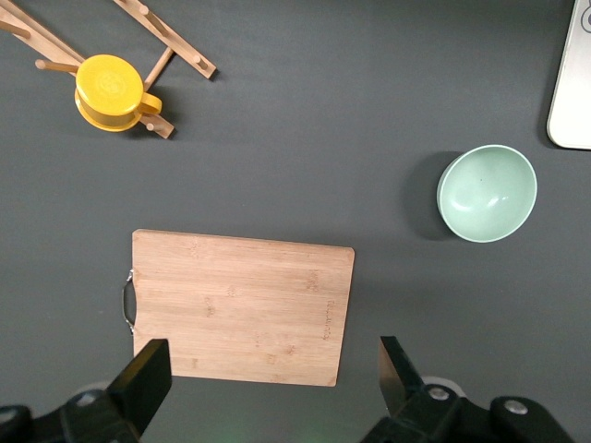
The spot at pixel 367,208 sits 539 mm from the camera.
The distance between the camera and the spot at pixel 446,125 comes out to 516 mm.
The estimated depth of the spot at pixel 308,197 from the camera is 533 mm.
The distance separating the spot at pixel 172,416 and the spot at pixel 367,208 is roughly 482 mm.
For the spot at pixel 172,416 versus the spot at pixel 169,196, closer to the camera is the spot at pixel 169,196.
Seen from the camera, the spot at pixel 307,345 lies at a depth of 574 mm.
